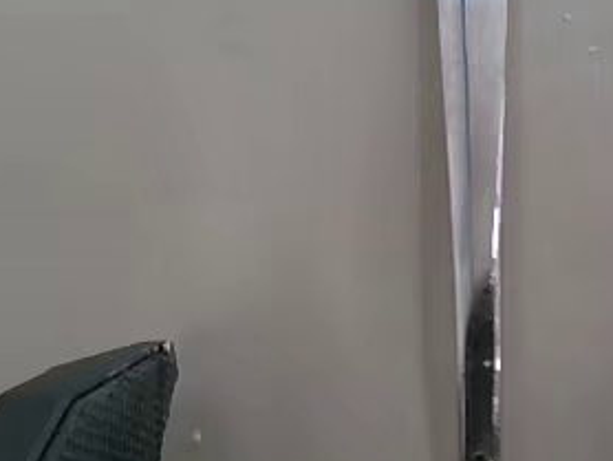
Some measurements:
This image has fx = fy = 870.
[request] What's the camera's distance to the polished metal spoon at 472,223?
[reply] Around 0.104 metres.
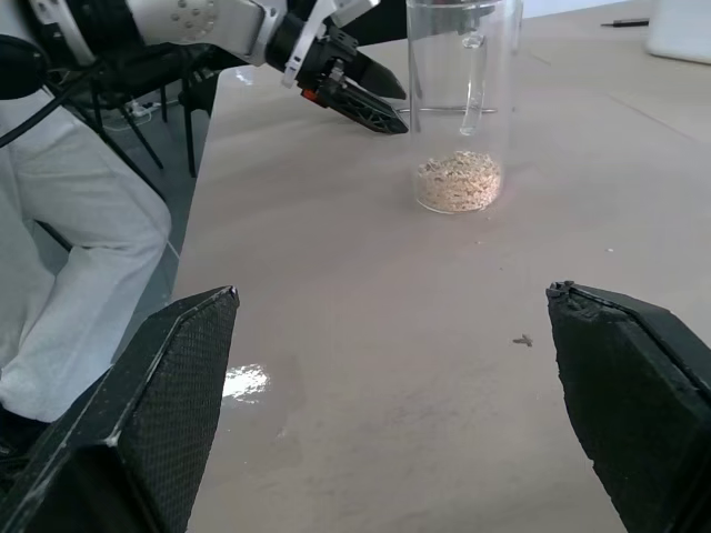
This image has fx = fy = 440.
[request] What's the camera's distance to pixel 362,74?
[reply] Around 0.395 metres.
